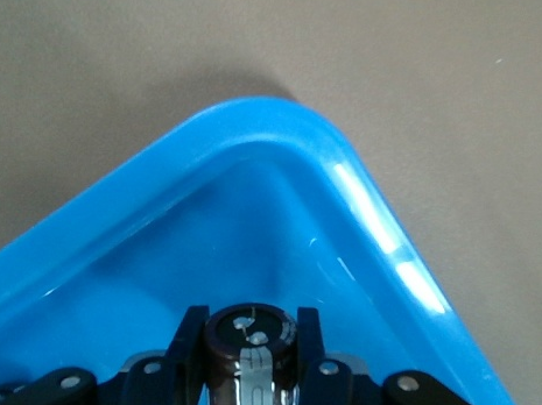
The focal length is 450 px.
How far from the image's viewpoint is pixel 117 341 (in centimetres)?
18.3

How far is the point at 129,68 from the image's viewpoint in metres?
0.158

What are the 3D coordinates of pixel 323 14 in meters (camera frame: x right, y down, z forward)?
(0.019, -0.068, 0.160)

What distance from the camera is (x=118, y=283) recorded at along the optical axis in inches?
6.94

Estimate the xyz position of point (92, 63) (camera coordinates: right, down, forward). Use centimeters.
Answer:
(-6.2, -4.9, 15.6)

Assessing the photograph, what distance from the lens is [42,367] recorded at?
18.2cm

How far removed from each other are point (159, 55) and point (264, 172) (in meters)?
0.057

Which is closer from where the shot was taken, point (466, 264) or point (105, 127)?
point (105, 127)

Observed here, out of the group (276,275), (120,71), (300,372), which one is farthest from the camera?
(276,275)

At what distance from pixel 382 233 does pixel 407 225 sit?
40 mm

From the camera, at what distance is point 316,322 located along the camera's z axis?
0.151m

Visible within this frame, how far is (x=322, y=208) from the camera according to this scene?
0.166 metres

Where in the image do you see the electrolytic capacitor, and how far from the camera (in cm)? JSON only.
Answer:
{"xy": [247, 360], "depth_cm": 12.7}

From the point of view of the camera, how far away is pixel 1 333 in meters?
0.176

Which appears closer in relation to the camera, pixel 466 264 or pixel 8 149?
pixel 8 149

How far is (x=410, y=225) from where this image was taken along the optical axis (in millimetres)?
186

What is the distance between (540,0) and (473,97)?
4.4 cm

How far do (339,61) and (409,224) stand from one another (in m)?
0.072
